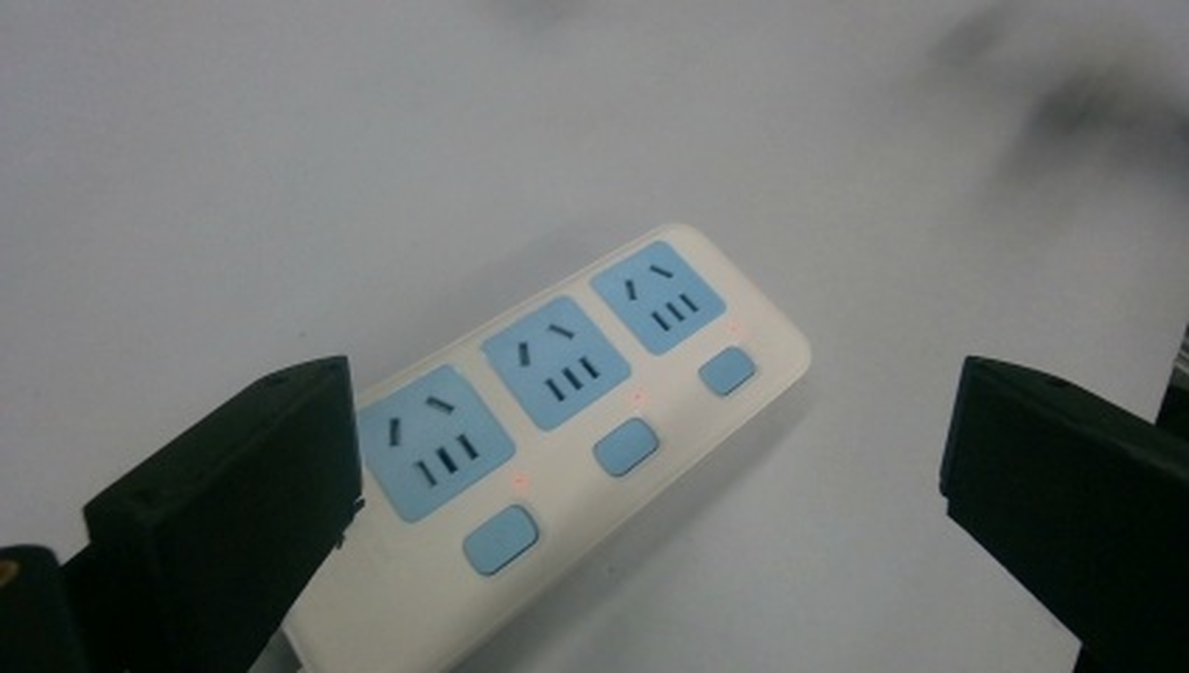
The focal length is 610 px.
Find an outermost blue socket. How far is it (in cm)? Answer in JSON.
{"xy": [436, 441], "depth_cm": 16.3}
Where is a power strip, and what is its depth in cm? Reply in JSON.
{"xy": [542, 427], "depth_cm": 17.0}
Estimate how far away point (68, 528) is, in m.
0.167
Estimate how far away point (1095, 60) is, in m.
0.373
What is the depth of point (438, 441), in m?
0.163
